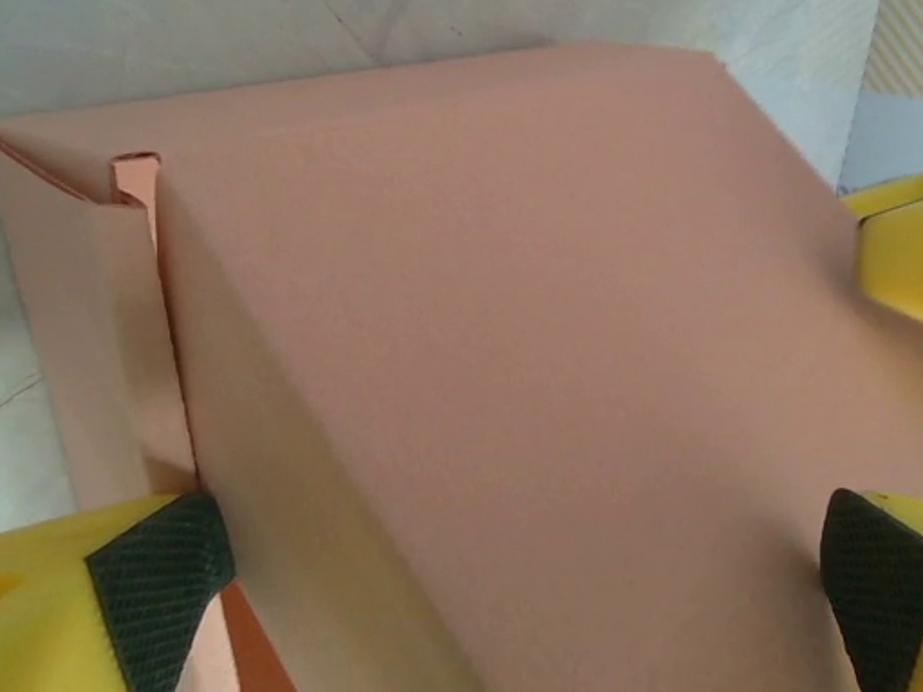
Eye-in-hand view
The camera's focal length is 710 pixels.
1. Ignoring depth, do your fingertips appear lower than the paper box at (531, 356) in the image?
Yes.
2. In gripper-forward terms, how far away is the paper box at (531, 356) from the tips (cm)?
In the gripper's forward direction, the gap from the tips to the paper box at (531, 356) measures 0.8 centimetres.
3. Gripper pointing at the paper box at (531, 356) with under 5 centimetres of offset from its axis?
yes
